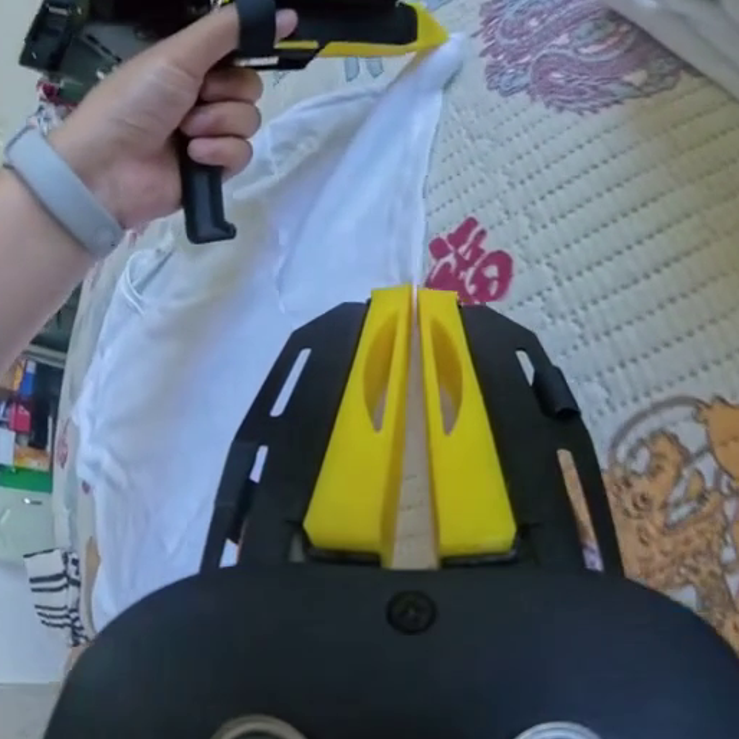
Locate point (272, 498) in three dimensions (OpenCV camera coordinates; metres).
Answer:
(-0.017, 0.023, 0.071)

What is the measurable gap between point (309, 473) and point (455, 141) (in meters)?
0.187

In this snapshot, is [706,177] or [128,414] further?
[128,414]

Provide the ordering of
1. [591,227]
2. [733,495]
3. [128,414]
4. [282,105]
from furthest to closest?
[128,414]
[282,105]
[591,227]
[733,495]

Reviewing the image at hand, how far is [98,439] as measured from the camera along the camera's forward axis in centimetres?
49.4

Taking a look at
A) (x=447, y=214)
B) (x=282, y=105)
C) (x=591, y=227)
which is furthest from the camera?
(x=282, y=105)

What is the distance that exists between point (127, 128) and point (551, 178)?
7.55 inches

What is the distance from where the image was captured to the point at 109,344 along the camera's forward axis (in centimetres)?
52.0

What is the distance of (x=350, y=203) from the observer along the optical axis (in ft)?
0.746

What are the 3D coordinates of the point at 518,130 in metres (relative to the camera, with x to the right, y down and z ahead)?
(0.070, -0.113, 0.162)

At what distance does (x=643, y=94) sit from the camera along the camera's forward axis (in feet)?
0.401

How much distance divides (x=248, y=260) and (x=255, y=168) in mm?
90

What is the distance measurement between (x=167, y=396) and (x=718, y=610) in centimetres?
40.3

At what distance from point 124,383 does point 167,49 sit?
41.4 cm

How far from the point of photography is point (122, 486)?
0.407m

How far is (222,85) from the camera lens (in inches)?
6.33

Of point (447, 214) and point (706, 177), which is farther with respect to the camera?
point (447, 214)

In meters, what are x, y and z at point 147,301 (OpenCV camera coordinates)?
(-0.264, -0.071, 0.439)

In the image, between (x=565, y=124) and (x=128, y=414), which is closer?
(x=565, y=124)

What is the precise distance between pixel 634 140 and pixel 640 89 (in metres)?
0.029

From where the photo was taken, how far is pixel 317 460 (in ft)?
0.248

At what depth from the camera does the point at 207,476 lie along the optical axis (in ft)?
0.951

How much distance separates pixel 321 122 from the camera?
267 millimetres
